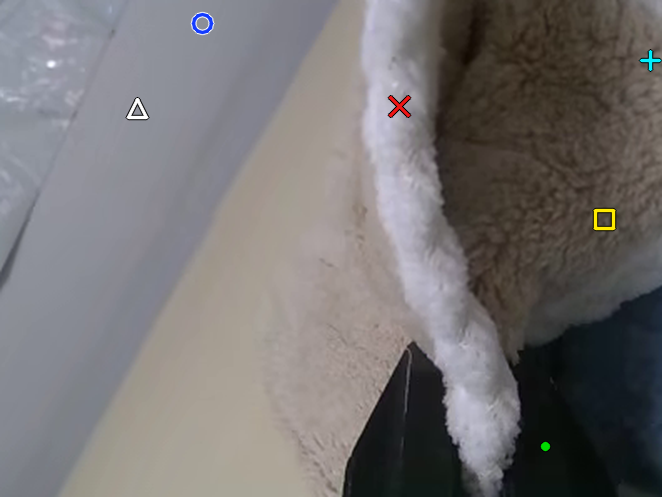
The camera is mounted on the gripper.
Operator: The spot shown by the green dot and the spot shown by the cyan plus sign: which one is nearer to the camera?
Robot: spot shown by the green dot
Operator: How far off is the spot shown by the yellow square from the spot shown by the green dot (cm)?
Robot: 4.0
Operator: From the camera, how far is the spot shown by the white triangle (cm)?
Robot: 94.3
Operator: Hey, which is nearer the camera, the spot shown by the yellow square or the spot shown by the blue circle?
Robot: spot shown by the yellow square
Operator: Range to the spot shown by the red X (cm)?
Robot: 8.9
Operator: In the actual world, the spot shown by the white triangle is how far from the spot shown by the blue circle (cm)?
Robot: 14.6
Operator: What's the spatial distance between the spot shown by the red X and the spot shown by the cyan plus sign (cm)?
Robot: 4.7
